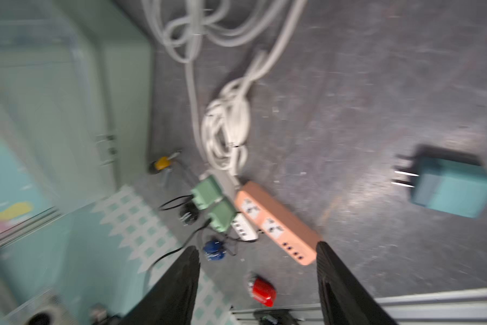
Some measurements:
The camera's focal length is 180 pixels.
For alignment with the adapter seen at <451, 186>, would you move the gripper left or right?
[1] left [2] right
2

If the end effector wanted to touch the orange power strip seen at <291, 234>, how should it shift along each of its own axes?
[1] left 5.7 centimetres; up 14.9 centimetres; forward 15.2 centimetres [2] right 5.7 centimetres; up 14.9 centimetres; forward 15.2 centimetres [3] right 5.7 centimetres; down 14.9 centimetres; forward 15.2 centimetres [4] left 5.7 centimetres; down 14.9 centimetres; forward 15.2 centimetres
3

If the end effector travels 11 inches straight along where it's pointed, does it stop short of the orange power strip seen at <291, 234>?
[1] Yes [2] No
2

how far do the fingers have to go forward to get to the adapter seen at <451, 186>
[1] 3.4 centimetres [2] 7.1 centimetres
2

